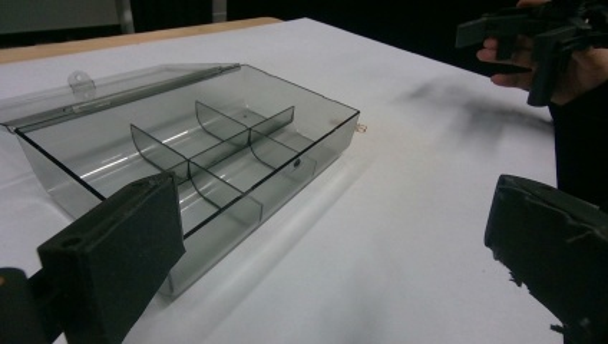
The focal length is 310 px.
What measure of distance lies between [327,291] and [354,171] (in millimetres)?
118

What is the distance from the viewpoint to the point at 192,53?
1.359 feet

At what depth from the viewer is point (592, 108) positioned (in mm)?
360

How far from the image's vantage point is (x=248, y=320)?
0.490ft

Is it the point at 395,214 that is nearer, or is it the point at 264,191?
the point at 264,191

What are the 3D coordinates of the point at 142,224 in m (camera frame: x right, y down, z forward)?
(-0.035, 0.011, 0.068)

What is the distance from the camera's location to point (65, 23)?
144.6cm

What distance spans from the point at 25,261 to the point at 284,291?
13.0 cm

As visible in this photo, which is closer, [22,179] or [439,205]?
[22,179]

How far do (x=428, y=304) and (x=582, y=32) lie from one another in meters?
0.29

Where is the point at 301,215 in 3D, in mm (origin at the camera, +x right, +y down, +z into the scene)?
(-2, 29, 211)

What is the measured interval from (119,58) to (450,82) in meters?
0.47

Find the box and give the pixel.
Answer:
[194,156]

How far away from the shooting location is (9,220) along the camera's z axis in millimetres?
170

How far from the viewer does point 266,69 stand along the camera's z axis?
1.352 ft

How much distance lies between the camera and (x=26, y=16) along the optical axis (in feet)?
4.46

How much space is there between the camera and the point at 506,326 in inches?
6.71

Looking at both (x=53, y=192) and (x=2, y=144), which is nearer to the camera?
(x=53, y=192)
